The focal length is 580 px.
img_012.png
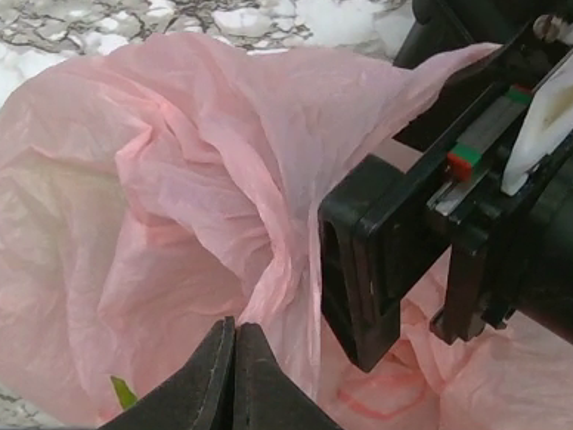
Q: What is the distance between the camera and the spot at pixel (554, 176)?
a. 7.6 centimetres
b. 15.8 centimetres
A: b
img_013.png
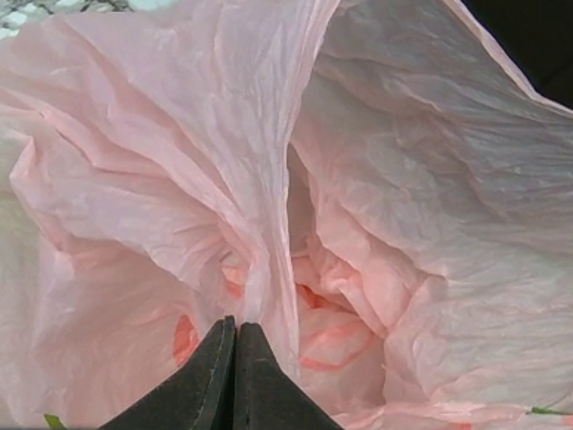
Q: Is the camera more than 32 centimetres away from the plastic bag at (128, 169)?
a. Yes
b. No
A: b
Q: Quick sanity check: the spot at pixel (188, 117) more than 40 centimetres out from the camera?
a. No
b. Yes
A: a
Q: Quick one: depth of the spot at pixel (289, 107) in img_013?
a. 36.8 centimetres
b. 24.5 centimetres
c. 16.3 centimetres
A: c
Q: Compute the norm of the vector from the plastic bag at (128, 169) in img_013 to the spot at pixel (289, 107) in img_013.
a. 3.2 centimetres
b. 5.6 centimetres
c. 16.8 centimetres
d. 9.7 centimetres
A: b
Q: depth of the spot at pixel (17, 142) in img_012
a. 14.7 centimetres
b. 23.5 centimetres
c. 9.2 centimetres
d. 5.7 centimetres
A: b
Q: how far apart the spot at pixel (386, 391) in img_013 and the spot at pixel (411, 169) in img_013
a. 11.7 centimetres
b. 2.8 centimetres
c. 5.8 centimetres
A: a
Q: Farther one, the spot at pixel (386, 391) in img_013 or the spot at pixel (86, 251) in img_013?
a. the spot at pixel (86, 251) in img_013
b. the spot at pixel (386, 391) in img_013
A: b
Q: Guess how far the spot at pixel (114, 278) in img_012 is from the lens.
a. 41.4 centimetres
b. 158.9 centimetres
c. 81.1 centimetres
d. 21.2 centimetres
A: d
